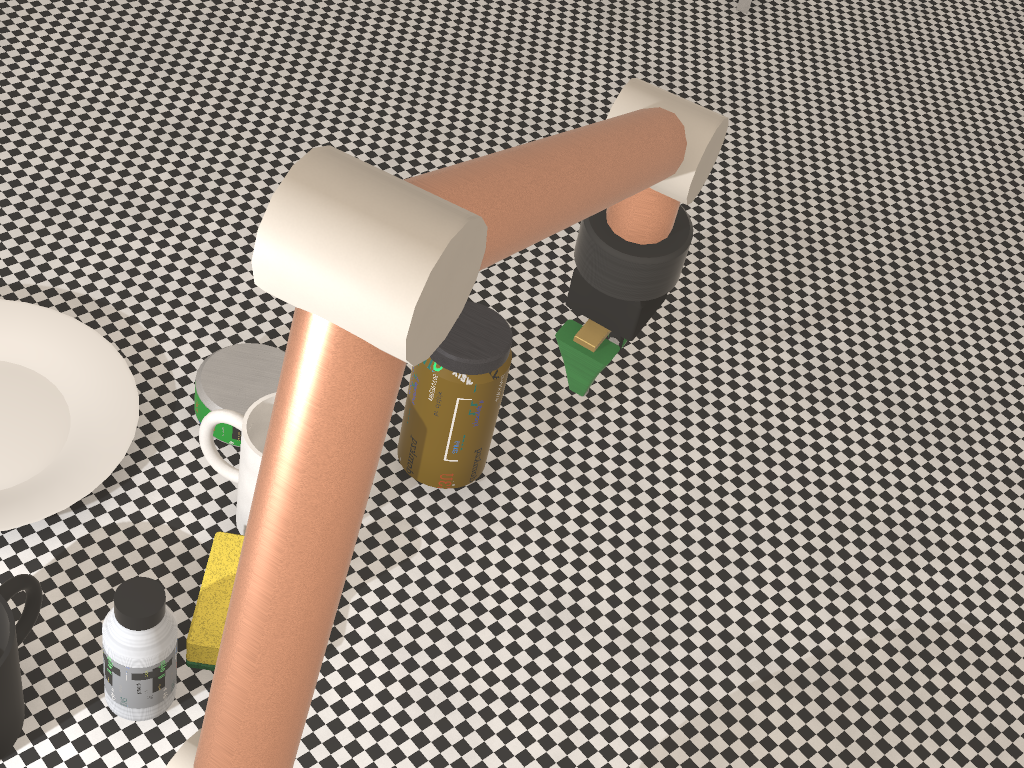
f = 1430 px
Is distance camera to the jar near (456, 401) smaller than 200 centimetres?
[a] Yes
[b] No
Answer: a
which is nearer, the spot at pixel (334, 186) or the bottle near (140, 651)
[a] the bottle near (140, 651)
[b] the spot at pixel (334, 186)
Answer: b
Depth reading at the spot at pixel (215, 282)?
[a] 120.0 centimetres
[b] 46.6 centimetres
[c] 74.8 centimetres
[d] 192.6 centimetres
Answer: a
